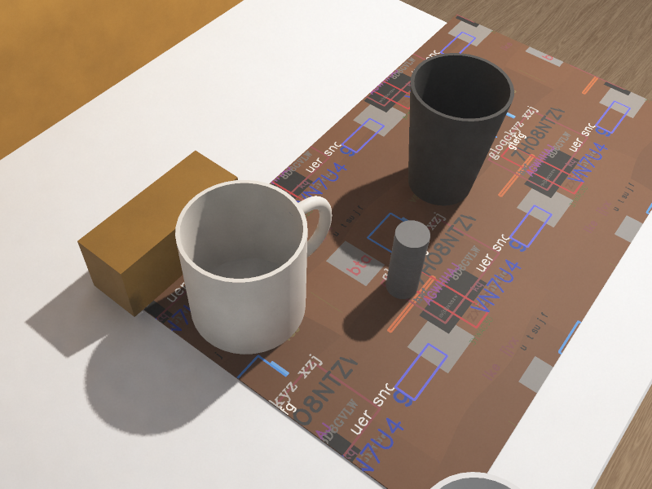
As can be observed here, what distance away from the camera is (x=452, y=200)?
2.128 feet

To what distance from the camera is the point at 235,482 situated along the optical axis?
19.50 inches

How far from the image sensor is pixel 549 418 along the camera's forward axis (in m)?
0.53

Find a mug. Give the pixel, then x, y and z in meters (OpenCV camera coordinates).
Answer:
[246, 248], at (-0.065, 0.003, 0.594)

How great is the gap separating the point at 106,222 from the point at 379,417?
25.2 centimetres

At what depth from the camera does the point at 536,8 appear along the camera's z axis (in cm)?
219.8

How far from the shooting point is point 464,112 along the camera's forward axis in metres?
0.64

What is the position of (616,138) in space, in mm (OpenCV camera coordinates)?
(286, -104, 715)

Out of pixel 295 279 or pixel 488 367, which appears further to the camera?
pixel 488 367

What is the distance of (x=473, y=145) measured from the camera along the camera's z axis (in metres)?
0.58

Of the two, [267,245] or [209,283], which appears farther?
[267,245]

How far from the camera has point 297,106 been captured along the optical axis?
0.73 m

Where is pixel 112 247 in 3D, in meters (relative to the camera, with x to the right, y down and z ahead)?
(-0.159, 0.002, 0.538)

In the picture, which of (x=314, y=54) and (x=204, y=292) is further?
(x=314, y=54)

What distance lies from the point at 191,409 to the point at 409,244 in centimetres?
20.0

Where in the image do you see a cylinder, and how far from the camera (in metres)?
(407, 258), 0.547 metres

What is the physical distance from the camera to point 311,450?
1.678ft

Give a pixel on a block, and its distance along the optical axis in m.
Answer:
(146, 235), 0.546 m

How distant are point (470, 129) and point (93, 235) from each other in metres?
0.30

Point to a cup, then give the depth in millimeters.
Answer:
(451, 139), 576 millimeters

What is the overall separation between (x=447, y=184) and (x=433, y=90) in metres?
0.08
